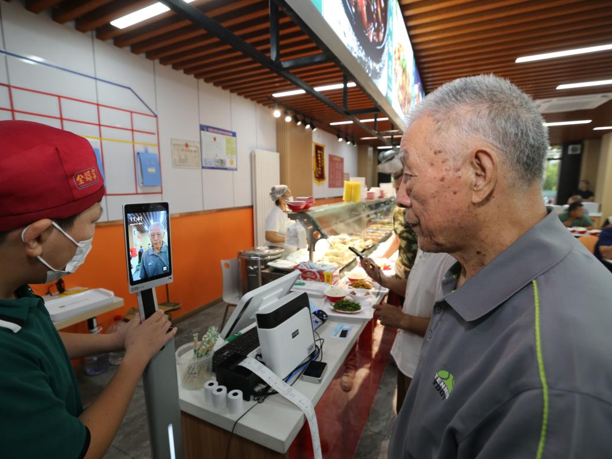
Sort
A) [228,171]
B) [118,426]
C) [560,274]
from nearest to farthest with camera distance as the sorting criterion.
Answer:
[560,274] → [118,426] → [228,171]

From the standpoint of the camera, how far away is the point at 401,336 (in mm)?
2071

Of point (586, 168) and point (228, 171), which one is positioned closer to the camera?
point (228, 171)

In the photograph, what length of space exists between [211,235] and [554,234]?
5.04 meters

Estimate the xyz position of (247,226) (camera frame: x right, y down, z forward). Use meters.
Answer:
(-1.20, -0.06, 6.15)

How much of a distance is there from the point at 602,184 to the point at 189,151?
562 inches

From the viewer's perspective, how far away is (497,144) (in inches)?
29.3

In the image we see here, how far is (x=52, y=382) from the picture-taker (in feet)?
2.72

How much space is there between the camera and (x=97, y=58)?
11.3 ft

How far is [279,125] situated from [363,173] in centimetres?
655

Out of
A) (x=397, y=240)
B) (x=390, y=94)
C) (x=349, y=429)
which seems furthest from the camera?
(x=397, y=240)

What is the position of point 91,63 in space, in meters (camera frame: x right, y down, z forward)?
(-2.44, -1.89, 3.36)

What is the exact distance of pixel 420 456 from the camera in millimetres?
822

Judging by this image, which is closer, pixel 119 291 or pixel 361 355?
pixel 361 355

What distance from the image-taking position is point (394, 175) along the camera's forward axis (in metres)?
3.13

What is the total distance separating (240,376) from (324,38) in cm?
180

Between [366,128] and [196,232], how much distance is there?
10.1ft

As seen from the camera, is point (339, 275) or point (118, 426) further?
point (339, 275)

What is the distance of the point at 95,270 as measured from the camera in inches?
137

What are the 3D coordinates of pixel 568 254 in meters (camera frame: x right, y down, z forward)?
(0.58, 0.06, 0.70)

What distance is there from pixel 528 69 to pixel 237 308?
5861 millimetres

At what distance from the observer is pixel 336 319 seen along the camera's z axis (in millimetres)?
2228

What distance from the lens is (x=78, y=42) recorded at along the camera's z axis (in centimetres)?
324
